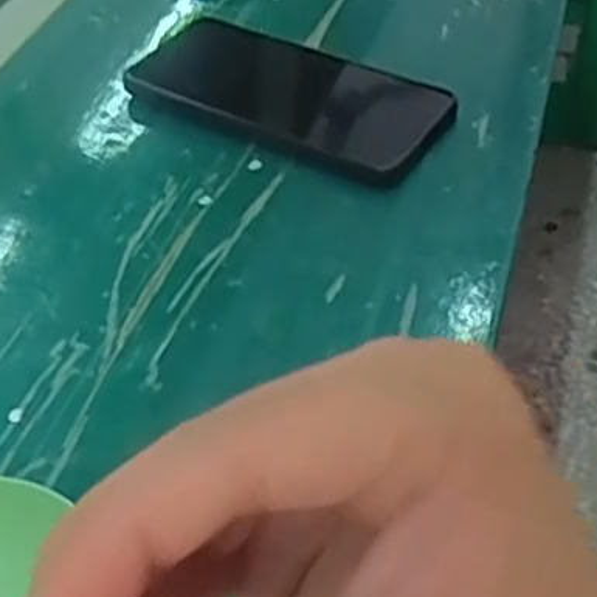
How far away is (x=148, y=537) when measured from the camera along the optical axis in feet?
0.467

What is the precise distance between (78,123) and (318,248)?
16.2 centimetres

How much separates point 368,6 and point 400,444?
48.3cm

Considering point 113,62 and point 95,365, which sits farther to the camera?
point 113,62

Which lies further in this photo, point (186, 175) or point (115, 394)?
point (186, 175)

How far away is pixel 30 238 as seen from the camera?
43.3cm

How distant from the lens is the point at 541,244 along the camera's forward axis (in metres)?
1.520

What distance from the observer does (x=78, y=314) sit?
39.5 cm

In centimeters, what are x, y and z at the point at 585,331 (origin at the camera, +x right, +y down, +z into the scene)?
(41.8, 4.7, 139.9)

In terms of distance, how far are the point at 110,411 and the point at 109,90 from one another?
0.219 meters

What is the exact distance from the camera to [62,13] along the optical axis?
1.936 ft

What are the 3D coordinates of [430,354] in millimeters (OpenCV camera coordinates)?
(22, 9, 160)

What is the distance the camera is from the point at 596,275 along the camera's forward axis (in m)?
1.481

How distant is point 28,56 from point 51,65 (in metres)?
0.024

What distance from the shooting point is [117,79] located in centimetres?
51.6

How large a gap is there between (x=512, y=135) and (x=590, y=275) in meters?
1.075

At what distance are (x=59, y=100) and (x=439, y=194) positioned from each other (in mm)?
218

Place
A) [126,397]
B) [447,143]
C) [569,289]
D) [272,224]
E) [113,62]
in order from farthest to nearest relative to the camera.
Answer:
[569,289] > [113,62] > [447,143] > [272,224] > [126,397]

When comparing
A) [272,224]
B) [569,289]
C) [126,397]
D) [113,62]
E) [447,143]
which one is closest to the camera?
[126,397]

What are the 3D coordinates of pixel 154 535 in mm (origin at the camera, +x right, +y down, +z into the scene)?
(-21, 35, 143)

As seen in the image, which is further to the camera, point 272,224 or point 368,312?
point 272,224

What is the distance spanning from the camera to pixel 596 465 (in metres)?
1.229

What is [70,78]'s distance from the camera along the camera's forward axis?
53.0 cm
